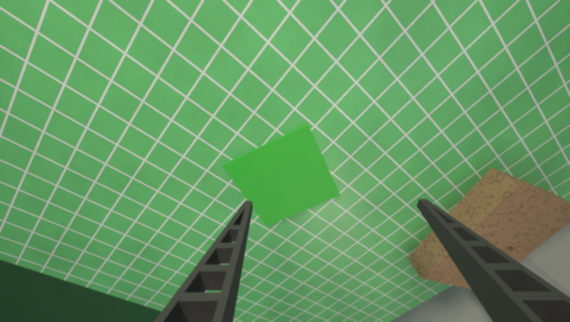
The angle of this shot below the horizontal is 61°.
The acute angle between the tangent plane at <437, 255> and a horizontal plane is 89°.
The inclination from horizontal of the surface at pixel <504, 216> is 0°.
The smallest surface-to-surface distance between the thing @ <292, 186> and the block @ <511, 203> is 11.9 cm.
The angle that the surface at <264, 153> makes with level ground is 0°.
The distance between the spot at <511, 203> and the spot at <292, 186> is 18.7 cm.
